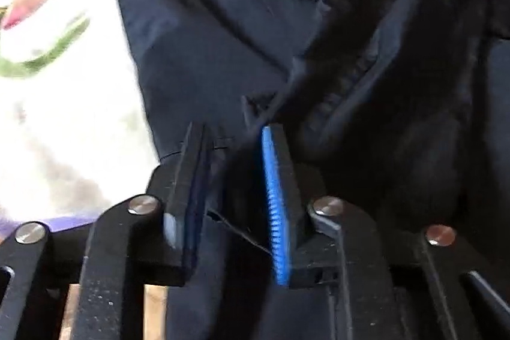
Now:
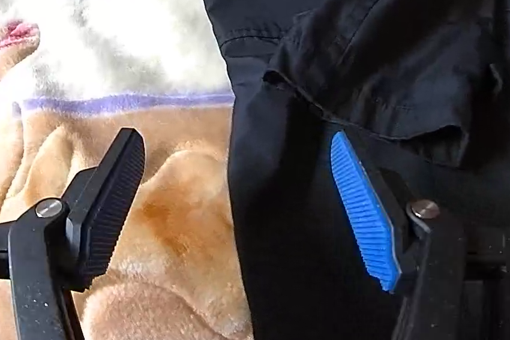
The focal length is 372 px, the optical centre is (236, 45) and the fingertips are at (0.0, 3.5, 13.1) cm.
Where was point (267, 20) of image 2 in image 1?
[211, 124]
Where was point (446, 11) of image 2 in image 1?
[419, 96]
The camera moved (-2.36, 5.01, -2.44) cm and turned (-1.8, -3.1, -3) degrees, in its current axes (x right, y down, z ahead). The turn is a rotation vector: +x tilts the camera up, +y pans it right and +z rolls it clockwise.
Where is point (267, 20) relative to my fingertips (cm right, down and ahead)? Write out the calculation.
In image 1: (211, 124)
Lens distortion: small
With the camera's turn undone = (211, 124) rotated by (1.8, 3.1, 3) degrees = (227, 111)
Disparity in y = 111 − 20 = 91 px
Pixels from centre = 111 − 45 = 66 px
Depth = (focal length × move down − pixels from centre × move ahead) ÷ disparity = (372 × 5.01 − 66 × (-2.44)) ÷ 91 = (1863.72 − (-161.04)) ÷ 91 = 2024.76 ÷ 91 = 22.3 cm
Right of the camera = (x − centre x) × depth ÷ focal length = (267 − 236) × 22.3 ÷ 372 = 1.9 cm
Down from the camera = (y − centre y) × depth ÷ focal length = (20 − 45) × 22.3 ÷ 372 = -1.5 cm
From the fingertips = (right, down, depth) − fingertips = (1.9, -1.5, 22.3) − (0.0, 3.5, 13.1) = (1.9, -5.0, 9.2) cm
If I closed now, would that point be between the fingertips? no
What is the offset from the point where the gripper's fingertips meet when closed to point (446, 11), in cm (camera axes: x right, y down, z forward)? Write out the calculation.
In image 1: (419, 96)
Lens distortion: too large to triangulate
Depth by eye ≈ 19.9 cm
Right of the camera ≈ 12.7 cm
Down from the camera ≈ -2.1 cm
From the fingertips = (right, down, depth) − fingertips = (12.7, -2.1, 19.9) − (0.0, 3.5, 13.1) = (12.7, -5.6, 6.8) cm
If I closed now, would that point be between the fingertips? no
